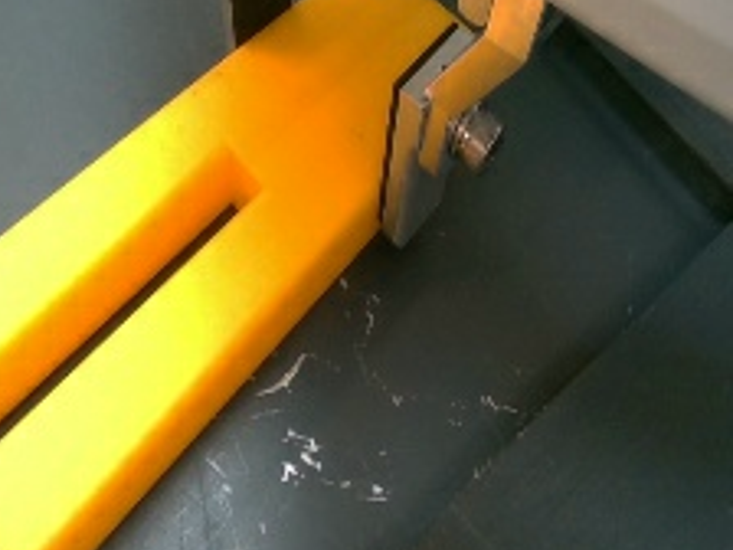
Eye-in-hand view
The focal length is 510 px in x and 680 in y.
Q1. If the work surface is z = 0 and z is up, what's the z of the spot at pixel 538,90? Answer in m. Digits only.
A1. 0.000

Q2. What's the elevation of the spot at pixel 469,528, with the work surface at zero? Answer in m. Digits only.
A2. 0.015

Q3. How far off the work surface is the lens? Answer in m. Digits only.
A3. 0.122

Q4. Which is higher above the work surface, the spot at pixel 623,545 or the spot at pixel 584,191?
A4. spot at pixel 623,545

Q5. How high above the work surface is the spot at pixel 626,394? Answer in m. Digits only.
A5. 0.018

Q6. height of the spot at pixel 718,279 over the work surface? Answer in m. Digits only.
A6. 0.016

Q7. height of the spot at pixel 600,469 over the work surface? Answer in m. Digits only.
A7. 0.022

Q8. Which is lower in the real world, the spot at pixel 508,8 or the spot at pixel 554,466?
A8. spot at pixel 554,466

